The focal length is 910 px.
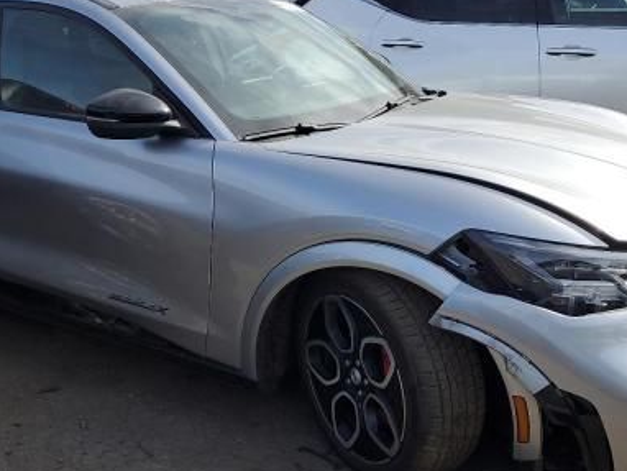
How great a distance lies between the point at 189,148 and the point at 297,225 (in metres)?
0.54

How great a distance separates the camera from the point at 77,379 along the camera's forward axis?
391cm

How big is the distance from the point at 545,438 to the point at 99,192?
1791mm

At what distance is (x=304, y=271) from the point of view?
9.53 ft

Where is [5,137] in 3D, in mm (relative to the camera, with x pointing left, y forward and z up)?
(1256, 3681, 403)

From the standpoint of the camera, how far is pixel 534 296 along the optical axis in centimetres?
253

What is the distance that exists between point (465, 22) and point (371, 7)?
0.66 metres

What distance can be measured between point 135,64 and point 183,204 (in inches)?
23.3

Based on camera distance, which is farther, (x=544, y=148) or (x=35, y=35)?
(x=35, y=35)

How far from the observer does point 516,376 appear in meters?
2.56

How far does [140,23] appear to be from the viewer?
11.4 ft

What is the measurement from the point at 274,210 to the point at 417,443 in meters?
0.86

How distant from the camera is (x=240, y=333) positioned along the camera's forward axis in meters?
3.15

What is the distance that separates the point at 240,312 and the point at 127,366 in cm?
112

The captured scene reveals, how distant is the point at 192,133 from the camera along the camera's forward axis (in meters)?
3.20

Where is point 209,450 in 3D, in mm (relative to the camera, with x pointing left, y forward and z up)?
(384, 3330, -794)

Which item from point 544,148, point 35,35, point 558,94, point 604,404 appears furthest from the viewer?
point 558,94

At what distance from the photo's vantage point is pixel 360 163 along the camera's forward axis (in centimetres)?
291

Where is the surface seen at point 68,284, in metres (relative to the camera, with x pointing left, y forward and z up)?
(0.98, 3.58, -0.20)

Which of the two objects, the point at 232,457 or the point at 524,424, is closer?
the point at 524,424

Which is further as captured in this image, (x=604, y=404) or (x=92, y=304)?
(x=92, y=304)

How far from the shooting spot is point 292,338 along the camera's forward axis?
10.5 ft

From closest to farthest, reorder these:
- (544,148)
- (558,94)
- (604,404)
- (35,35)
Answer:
(604,404)
(544,148)
(35,35)
(558,94)
